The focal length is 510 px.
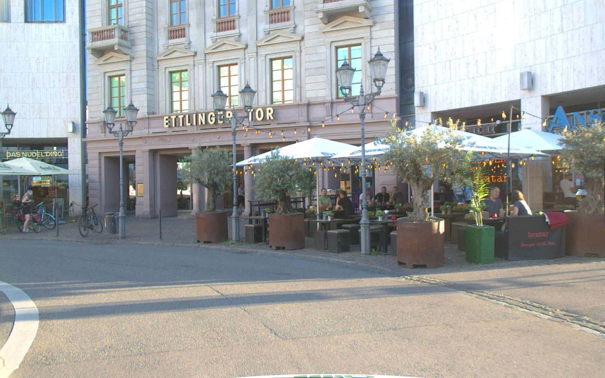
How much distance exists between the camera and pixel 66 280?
880 cm

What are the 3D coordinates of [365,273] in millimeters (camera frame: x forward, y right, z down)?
(9284, 1070, 1520)

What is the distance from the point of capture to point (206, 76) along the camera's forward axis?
25.1 m

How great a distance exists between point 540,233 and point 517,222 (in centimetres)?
58

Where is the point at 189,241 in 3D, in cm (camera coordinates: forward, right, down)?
(1563, -362, 163)

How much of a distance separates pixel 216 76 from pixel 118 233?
9.51 meters

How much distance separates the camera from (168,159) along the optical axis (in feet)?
87.0

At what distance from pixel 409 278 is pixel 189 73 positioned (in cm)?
1980

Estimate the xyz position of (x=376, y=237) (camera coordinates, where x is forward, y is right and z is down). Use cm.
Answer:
(1249, 170, 121)

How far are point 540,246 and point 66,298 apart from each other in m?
8.95

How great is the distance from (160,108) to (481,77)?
15878mm

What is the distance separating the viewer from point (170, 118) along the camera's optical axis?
2504 cm

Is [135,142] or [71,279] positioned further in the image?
[135,142]

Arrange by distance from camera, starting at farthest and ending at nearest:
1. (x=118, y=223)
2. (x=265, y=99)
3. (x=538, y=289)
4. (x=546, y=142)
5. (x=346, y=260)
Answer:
(x=265, y=99)
(x=118, y=223)
(x=546, y=142)
(x=346, y=260)
(x=538, y=289)

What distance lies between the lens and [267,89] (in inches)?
936

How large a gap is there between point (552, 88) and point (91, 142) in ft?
73.1

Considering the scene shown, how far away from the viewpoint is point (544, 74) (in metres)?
16.8

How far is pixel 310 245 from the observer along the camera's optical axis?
1374 cm

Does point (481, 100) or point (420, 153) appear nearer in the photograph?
point (420, 153)

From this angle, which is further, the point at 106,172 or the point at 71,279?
the point at 106,172

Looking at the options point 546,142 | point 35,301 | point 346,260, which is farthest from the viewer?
point 546,142

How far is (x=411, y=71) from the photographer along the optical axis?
21.9m

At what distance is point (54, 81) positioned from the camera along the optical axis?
27883mm
